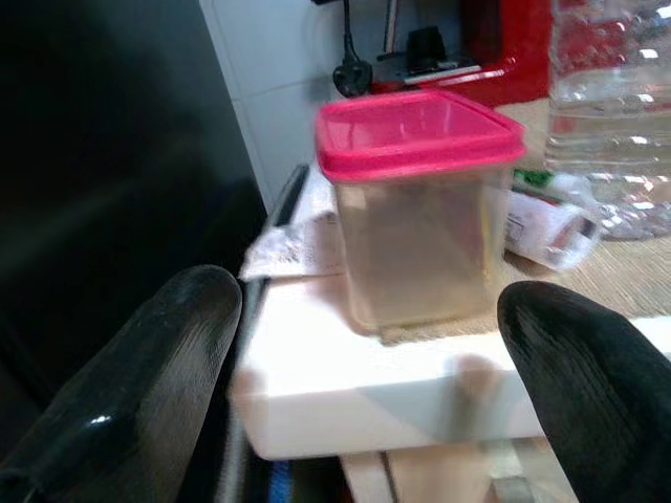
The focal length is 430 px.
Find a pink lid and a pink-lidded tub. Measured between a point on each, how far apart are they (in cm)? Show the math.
Pink lid: at (474, 133), depth ≈ 12.7 cm
Pink-lidded tub: at (417, 162), depth ≈ 12.5 cm
Offset in the image plane ≈ 2.0 cm
Depth offset = 12.7 - 12.5 = 0.2 cm
Straight-line distance = sqrt(offset in the image plane^2 + depth offset^2) = sqrt(2.0^2 + 0.2^2) = 2.0 cm
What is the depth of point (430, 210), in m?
0.135
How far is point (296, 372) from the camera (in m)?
0.158
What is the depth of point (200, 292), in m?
0.083
